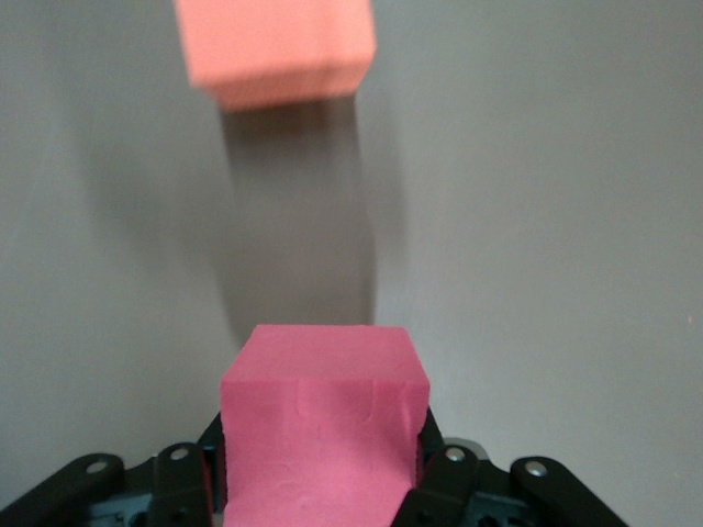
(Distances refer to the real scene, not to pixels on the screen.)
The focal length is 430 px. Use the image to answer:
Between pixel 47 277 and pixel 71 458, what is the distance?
0.097 meters

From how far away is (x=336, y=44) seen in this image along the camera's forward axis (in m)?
0.136

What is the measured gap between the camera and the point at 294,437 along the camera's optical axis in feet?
0.393

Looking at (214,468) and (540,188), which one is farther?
(540,188)

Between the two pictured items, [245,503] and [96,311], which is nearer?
[245,503]

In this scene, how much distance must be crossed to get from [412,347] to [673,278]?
0.172m

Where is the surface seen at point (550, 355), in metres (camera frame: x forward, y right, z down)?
(0.232, 0.107, 0.048)

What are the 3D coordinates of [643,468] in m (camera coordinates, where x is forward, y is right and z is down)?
(0.254, 0.173, 0.120)

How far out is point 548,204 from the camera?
214 mm

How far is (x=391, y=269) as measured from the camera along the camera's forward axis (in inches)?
8.43

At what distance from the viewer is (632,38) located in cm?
20.0

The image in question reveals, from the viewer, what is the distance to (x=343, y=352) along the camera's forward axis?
141mm

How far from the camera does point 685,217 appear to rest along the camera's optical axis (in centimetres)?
22.2

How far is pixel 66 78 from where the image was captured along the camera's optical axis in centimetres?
18.3

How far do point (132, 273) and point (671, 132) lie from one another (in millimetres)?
275

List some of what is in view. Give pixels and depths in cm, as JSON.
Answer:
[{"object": "red cube", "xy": [321, 428], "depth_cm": 12.0}]
